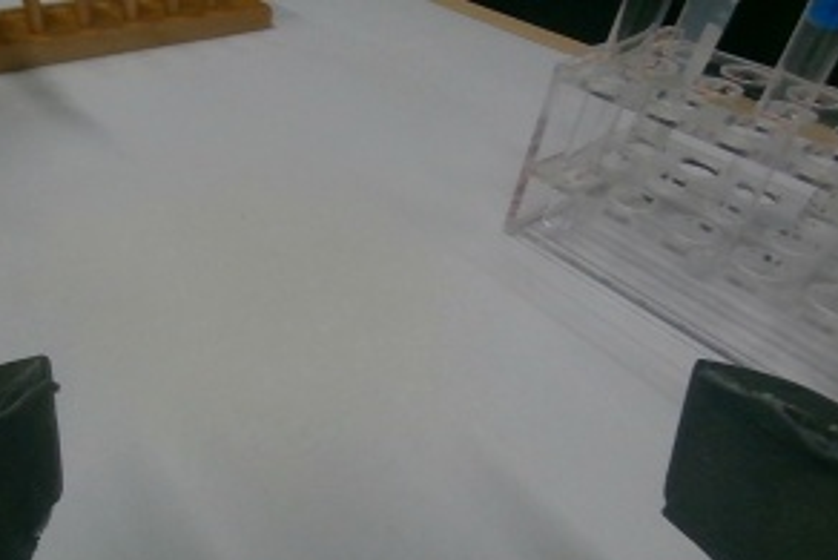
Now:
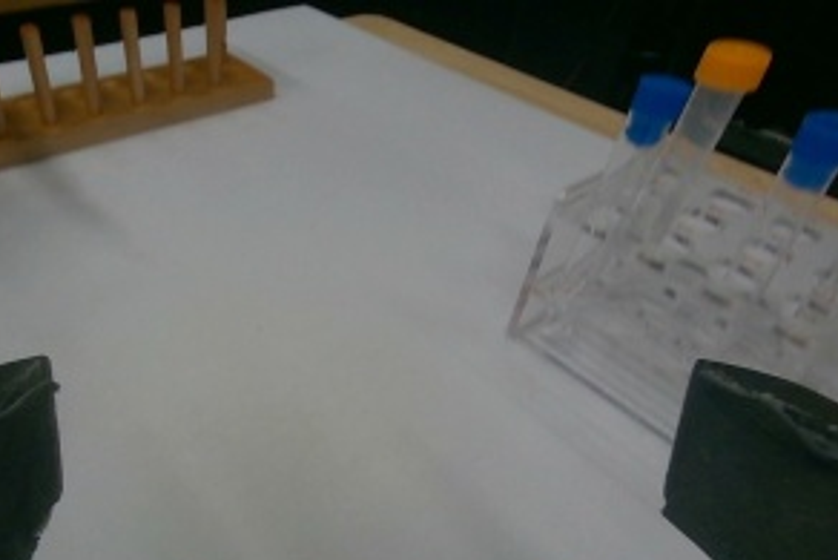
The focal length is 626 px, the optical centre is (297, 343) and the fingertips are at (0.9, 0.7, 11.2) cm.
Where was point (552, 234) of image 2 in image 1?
[550, 116]
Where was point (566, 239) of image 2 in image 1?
[567, 120]
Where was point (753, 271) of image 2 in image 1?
[768, 145]
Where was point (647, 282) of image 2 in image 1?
[653, 166]
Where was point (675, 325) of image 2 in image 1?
[684, 211]
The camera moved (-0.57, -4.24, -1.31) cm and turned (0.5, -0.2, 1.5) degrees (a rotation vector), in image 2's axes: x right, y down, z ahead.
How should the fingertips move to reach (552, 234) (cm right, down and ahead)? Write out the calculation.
Match in image 1: (550, 116)
Lens distortion: small
Corrected for the turn = (550, 116) rotated by (-0.5, 0.2, -1.5) degrees = (546, 115)
Disparity in y = 115 - 234 = -119 px
Pixels from centre = 115 - 343 = -228 px
Depth = (focal length × move down - pixels from centre × move ahead) / disparity = (626 × (-4.24) - (-228) × (-1.31)) / (-119) = (-2654.24 - 298.68) / (-119) = -2952.92 / (-119) = 24.8 cm
Right of the camera = (x - centre x) × depth / focal length = (552 - 297) × 24.8 / 626 = 10.1 cm
Down from the camera = (y - centre y) × depth / focal length = (234 - 343) × 24.8 / 626 = -4.3 cm
Offset = (right, down, depth) - fingertips = (10.1, -4.3, 24.8) - (0.9, 0.7, 11.2) = (9.2, -5.0, 13.6) cm
Between the fingers? no
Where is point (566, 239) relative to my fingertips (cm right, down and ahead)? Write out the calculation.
Match in image 1: (567, 120)
Lens distortion: small
Corrected for the turn = (567, 120) rotated by (-0.5, 0.2, -1.5) degrees = (563, 119)
Disparity in y = 119 - 239 = -120 px
Pixels from centre = 119 - 343 = -224 px
Depth = (focal length × move down - pixels from centre × move ahead) / disparity = (626 × (-4.24) - (-224) × (-1.31)) / (-120) = (-2654.24 - 293.44) / (-120) = -2947.68 / (-120) = 24.6 cm
Right of the camera = (x - centre x) × depth / focal length = (566 - 297) × 24.6 / 626 = 10.6 cm
Down from the camera = (y - centre y) × depth / focal length = (239 - 343) × 24.6 / 626 = -4.1 cm
Offset = (right, down, depth) - fingertips = (10.6, -4.1, 24.6) - (0.9, 0.7, 11.2) = (9.7, -4.8, 13.4) cm
Between the fingers? no
